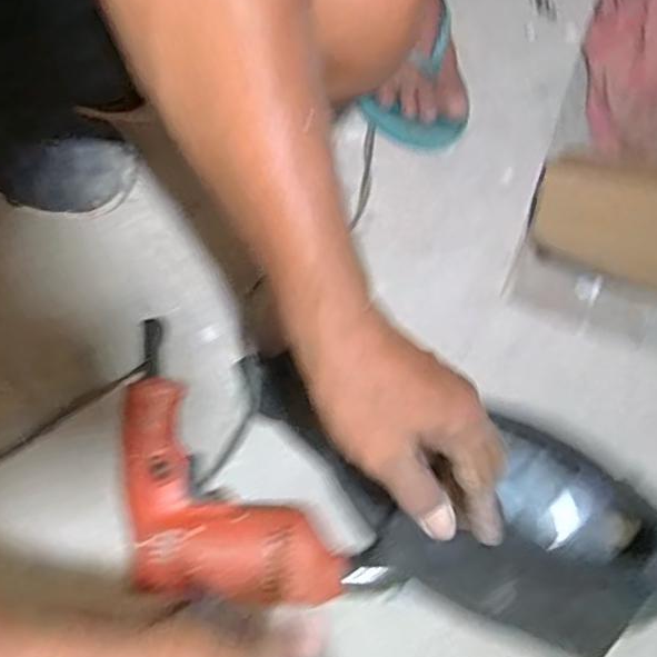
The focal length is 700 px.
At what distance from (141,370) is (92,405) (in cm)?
5.2

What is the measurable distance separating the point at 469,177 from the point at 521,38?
17.0 cm

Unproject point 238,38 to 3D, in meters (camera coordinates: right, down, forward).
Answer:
(-0.039, -0.126, 0.305)

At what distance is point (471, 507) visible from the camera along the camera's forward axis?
15.66 inches

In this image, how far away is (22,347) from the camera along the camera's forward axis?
634 millimetres

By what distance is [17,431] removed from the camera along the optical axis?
61.9cm

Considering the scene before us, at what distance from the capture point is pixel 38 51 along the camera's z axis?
0.60 m

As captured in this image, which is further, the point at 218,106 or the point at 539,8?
the point at 539,8

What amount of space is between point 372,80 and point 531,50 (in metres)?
0.35

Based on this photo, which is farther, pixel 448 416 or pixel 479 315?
pixel 479 315

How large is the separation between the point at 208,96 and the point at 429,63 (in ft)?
1.26

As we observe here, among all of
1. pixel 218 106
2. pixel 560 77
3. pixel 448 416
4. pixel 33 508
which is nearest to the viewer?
pixel 218 106

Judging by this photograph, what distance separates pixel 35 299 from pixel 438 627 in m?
0.46

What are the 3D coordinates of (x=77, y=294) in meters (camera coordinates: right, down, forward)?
(-0.227, -0.031, 0.638)

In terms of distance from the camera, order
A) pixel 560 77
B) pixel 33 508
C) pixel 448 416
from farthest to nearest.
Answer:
pixel 560 77 > pixel 33 508 > pixel 448 416

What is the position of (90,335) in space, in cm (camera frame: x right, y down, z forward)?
(-21.3, 0.6, 63.3)

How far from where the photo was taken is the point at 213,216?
25.26 inches

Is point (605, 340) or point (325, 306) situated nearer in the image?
point (325, 306)

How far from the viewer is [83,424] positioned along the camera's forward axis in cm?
61.7

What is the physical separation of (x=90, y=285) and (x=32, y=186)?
9.8 cm

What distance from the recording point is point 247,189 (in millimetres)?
334

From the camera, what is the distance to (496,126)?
677 mm

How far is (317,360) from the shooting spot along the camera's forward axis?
350mm
